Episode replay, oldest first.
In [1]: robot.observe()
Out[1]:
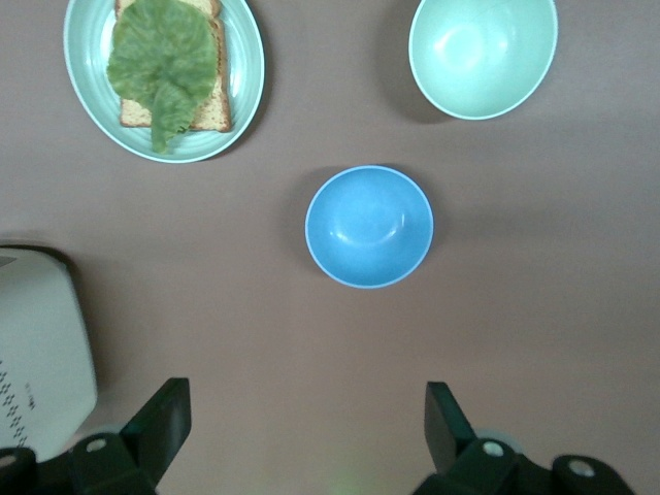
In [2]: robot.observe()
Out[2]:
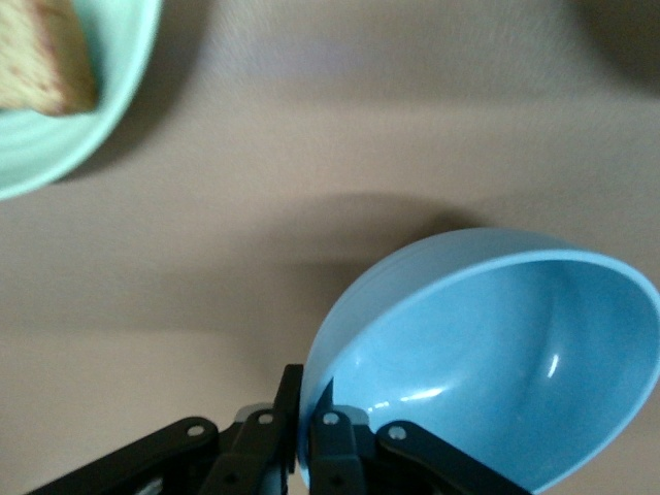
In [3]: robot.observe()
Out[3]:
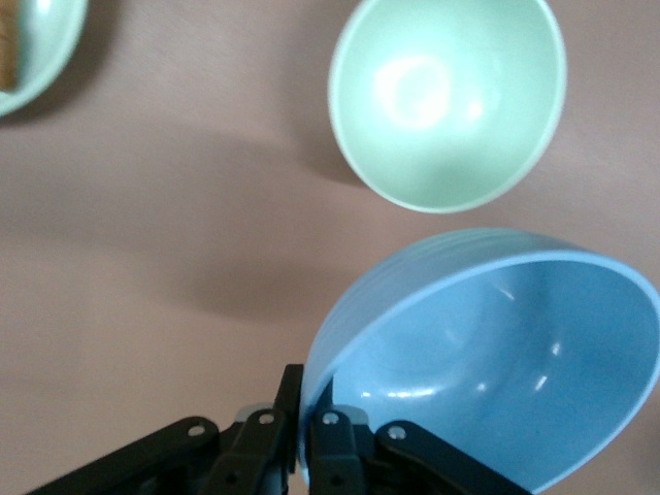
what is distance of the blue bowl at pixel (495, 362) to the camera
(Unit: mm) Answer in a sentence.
I'd say 194mm.
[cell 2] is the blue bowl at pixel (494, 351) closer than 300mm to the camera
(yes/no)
Yes.
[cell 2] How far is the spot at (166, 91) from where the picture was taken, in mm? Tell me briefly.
Close to 151mm.
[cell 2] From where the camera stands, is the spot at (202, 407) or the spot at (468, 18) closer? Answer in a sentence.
The spot at (468, 18) is in front.
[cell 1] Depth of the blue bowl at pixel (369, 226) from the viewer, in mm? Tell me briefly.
Depth: 472mm.
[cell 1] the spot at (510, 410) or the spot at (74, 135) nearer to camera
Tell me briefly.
Looks like the spot at (74, 135).
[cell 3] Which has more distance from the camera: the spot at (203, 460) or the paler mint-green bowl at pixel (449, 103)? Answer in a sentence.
That would be the paler mint-green bowl at pixel (449, 103).
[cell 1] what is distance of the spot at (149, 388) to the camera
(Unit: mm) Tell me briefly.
Roughly 558mm from the viewpoint.
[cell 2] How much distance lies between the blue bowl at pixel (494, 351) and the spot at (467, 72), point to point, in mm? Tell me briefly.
roughly 127mm
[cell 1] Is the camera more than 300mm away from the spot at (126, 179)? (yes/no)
Yes.
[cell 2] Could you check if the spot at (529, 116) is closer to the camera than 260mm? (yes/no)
Yes.
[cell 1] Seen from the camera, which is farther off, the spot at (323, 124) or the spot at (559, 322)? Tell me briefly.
Farther: the spot at (559, 322)
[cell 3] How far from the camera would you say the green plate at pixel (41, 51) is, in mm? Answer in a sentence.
I'd say 239mm.
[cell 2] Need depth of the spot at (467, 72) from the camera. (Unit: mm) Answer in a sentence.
It's 145mm away.
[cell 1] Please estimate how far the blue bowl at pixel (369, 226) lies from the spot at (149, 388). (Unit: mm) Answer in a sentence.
They're about 385mm apart.
